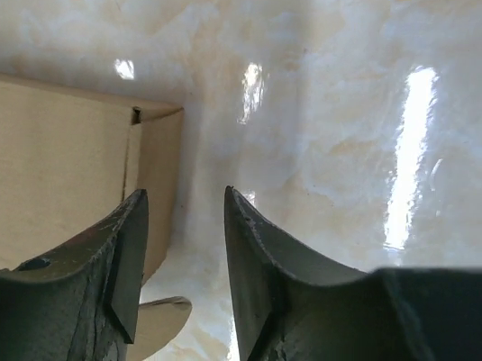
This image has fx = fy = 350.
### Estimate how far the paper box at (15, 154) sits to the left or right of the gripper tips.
left: 0.081 meters

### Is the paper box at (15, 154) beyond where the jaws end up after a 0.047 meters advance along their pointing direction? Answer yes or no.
no

